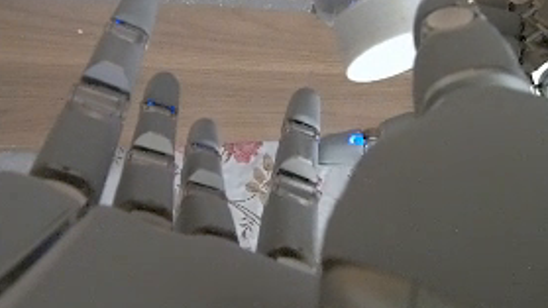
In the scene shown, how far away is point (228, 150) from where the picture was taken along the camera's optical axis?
2.004 feet

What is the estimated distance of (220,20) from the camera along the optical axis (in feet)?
1.254

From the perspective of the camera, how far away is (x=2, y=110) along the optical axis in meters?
0.430

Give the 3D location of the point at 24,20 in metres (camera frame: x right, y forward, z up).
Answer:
(-0.196, 0.333, 0.097)

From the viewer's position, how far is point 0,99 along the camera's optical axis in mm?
412

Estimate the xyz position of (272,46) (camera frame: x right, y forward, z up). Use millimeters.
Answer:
(-3, 429, 99)

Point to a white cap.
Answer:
(382, 34)

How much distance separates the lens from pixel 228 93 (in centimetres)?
49.1

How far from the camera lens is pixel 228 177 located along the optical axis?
0.599 m

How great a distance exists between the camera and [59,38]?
0.356 meters

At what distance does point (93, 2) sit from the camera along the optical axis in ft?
1.090
